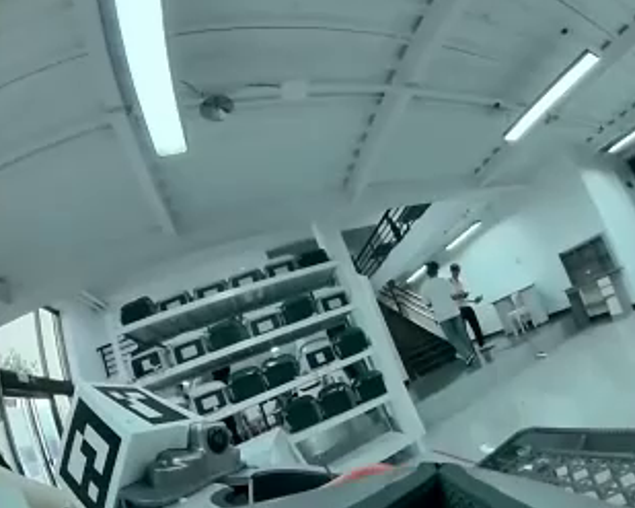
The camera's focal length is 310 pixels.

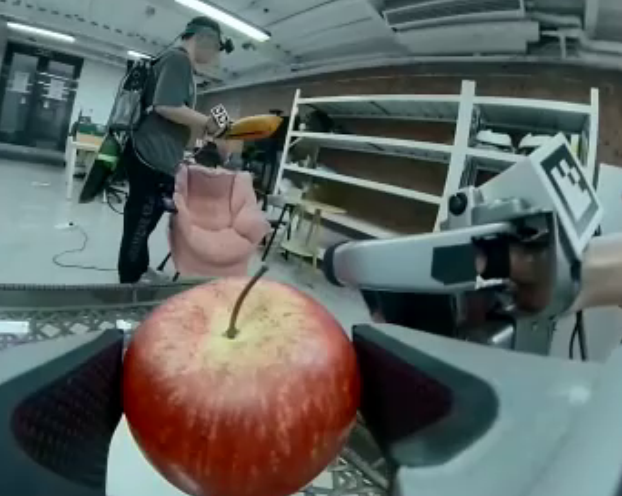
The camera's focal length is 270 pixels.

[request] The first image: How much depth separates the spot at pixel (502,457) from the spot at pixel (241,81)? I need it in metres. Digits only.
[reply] 1.82
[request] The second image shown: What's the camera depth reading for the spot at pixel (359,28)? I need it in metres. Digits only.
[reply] 2.86
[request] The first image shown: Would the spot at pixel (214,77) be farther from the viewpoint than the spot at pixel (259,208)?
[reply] no
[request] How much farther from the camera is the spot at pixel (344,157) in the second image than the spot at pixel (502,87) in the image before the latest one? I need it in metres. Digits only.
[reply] 0.92
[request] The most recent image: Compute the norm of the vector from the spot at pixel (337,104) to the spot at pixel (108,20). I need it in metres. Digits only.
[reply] 4.22
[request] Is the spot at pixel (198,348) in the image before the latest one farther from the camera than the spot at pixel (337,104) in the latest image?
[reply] no
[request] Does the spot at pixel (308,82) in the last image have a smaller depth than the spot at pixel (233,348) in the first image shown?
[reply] no
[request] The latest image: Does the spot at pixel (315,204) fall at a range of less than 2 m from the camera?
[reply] no
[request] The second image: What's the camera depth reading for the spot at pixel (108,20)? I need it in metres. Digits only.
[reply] 2.79
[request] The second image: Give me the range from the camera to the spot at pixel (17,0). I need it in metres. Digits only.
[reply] 1.61
